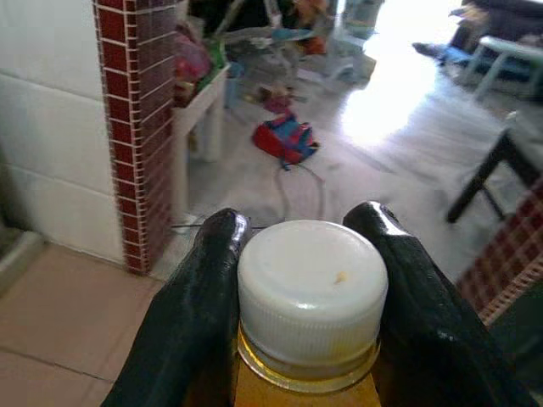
**Question:** How far back from the ribbed white plastic cap located at [311, 292] is the point at [457, 206] along the optical axis?
1) 73cm
2) 126cm
**Answer:** 2

**Question:** The point at [129, 225] and the point at [247, 331]: which of them is farther from the lens?
1) the point at [129, 225]
2) the point at [247, 331]
**Answer:** 1

**Question:** Where along the depth axis is the point at [96, 159], counting from the camera?
1) 35cm
2) 73cm
3) 8cm
4) 16cm
**Answer:** 2

**Question:** Camera-to-point at [111, 70] range?
1) 59cm
2) 121cm
**Answer:** 1

**Question:** How far does the camera sit from the point at [496, 283]?
1) 19cm
2) 80cm
3) 39cm
**Answer:** 2

